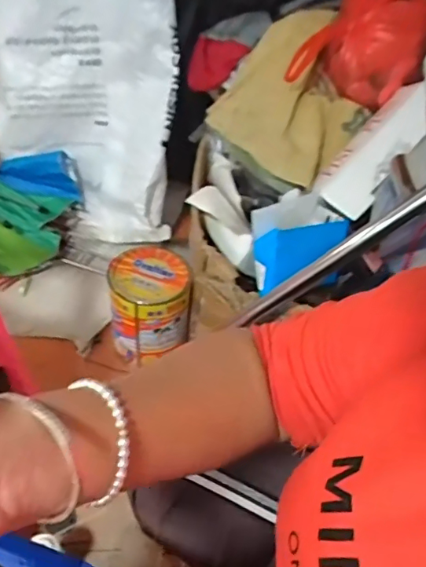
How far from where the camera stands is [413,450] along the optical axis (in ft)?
0.67

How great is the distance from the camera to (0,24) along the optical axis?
1.15m

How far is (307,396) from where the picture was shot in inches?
11.56

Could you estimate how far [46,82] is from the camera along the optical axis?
1.18 meters

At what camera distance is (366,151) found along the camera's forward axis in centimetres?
87.2

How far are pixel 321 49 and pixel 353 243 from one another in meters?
0.44

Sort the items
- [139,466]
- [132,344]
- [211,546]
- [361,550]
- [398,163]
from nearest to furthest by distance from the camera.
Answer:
[361,550]
[139,466]
[211,546]
[398,163]
[132,344]

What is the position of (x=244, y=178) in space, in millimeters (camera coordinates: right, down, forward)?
(62, -205, 1039)

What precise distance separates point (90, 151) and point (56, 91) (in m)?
0.15

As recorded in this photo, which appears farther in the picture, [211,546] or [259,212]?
[259,212]

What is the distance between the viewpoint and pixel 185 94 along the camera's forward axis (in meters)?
1.16

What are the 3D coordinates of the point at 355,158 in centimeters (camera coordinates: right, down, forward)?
(23.3, -20.3, 87.1)

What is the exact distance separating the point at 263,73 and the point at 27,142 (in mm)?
578

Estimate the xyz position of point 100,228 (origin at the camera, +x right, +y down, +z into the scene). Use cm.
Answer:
(-27.5, -13.2, 126.6)

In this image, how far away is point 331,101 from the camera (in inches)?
37.50

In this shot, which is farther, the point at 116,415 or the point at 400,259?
the point at 400,259

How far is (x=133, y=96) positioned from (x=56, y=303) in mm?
488

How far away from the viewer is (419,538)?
191 mm

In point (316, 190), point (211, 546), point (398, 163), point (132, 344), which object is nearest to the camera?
point (211, 546)

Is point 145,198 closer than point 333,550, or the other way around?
point 333,550

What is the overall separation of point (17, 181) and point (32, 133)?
115 millimetres

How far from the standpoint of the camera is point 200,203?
90.5 cm

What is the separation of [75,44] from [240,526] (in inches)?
42.45
